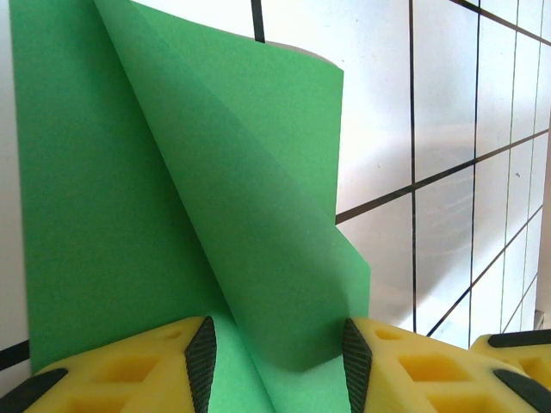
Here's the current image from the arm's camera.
To center the green sheet @ 222,133 on the tool axis, the gripper moves 1 in to the left and 2 in up.
The distance between the camera and the green sheet @ 222,133 comes out to 3 in.
